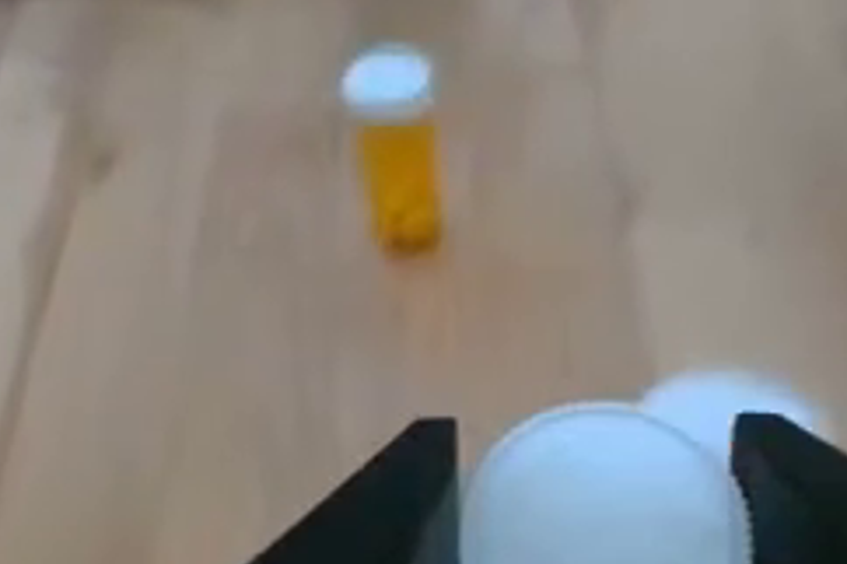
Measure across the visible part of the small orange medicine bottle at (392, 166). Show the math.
True size ≈ 6.6 cm
Edges: (384, 47), (398, 250)
Size in the image = √((398 − 384)² + (250 − 47)²) = 203 px
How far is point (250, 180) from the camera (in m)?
0.398
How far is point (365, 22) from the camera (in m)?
0.461
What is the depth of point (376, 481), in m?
0.088
